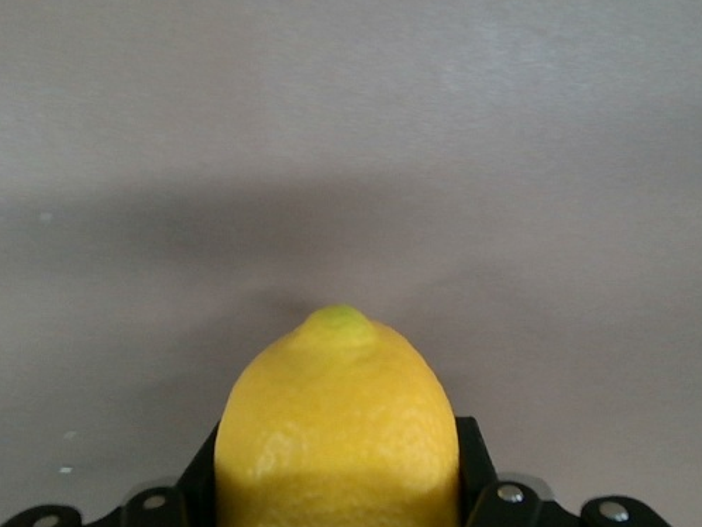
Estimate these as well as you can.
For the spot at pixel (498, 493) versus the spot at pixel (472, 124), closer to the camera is the spot at pixel (498, 493).
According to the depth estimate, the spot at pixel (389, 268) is 19.6 centimetres from the camera.
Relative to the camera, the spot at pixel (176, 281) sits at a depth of 19.9 centimetres.
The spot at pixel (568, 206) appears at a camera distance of 19.0 centimetres.
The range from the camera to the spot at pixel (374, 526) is 11.7 centimetres.
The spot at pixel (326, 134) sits 18.6 centimetres from the camera.
